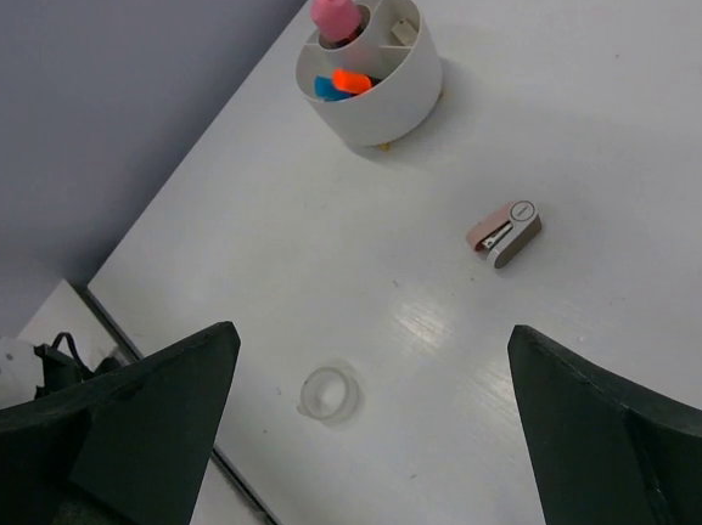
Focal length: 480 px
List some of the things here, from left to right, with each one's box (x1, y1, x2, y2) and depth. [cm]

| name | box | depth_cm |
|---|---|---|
| blue marker | [314, 75, 353, 101] | 46.3 |
| orange marker | [332, 68, 381, 95] | 45.1 |
| white eraser | [392, 18, 417, 46] | 52.1 |
| pink and gray stapler | [466, 201, 541, 269] | 42.3 |

